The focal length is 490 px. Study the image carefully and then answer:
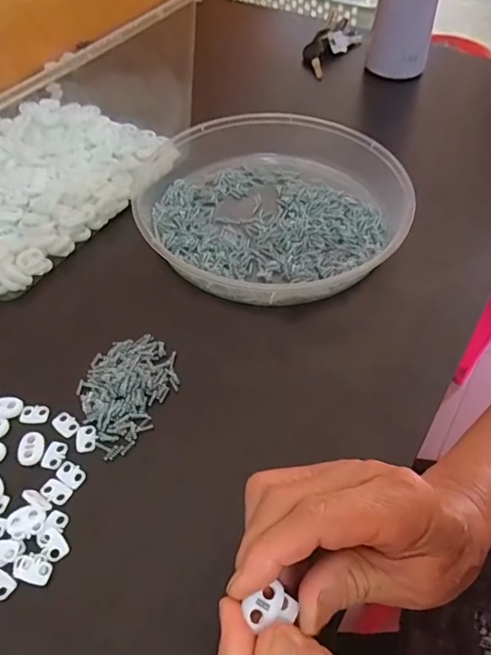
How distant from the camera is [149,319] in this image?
0.381 m

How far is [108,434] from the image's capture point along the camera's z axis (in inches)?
12.61

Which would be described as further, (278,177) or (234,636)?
(278,177)

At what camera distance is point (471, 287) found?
1.320 ft

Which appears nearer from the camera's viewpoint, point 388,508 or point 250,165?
point 388,508

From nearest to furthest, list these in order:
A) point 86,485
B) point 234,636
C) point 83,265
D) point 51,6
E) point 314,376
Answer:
point 234,636 → point 86,485 → point 314,376 → point 83,265 → point 51,6

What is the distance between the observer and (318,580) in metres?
0.192

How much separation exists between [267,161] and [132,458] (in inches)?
13.29

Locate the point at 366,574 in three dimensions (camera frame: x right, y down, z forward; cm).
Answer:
(5.1, 10.4, 19.6)

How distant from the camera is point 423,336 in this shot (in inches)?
14.45

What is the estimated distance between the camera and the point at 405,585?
19.3cm

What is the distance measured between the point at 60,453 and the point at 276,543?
0.181 meters

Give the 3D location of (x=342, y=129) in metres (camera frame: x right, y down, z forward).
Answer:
(0.094, -0.189, 0.494)

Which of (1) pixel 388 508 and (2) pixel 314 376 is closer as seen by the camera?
(1) pixel 388 508

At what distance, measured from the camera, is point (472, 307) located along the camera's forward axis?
1.261ft

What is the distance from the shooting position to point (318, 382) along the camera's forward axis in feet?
1.132

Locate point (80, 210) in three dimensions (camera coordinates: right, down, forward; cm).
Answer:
(-14.5, -10.1, 44.7)

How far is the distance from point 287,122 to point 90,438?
0.361 m

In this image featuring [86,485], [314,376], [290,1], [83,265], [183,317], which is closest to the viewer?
[86,485]

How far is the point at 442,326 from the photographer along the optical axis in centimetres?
37.0

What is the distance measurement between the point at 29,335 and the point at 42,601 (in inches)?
7.74

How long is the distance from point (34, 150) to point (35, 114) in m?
0.073

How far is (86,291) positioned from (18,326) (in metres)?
0.059
